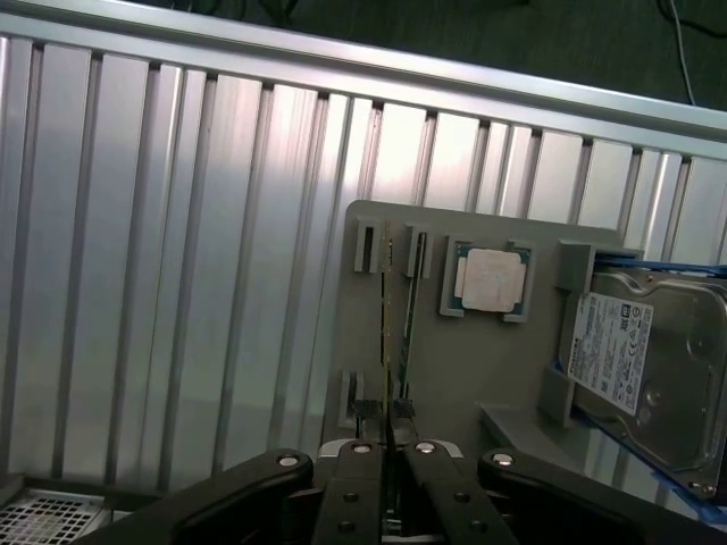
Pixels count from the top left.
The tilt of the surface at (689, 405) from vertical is 3 deg.
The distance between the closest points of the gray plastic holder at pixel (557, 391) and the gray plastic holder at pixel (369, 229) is 5.8in.
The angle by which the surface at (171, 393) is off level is 0 deg.
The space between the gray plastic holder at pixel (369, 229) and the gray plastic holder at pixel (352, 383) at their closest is 2.8in.
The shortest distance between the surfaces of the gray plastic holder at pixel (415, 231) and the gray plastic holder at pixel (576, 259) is 3.7in.
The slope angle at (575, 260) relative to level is 89 deg.
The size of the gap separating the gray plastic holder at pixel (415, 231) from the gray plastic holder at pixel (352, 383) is 3.0in.
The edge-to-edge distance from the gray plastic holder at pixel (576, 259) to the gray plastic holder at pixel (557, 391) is 2.3in.
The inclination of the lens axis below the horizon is 85 deg.
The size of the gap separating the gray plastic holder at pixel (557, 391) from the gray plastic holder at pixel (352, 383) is 5.2in.
